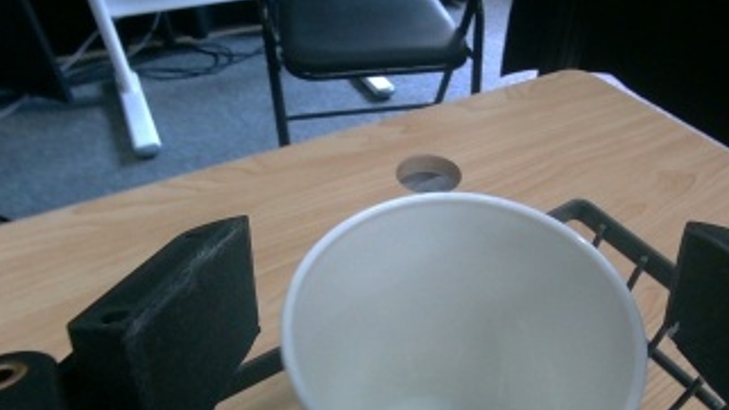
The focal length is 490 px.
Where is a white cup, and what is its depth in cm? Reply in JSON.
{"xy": [465, 343], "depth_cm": 14.5}
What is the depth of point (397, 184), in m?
0.363
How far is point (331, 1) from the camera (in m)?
1.068
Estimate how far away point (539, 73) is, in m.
1.375
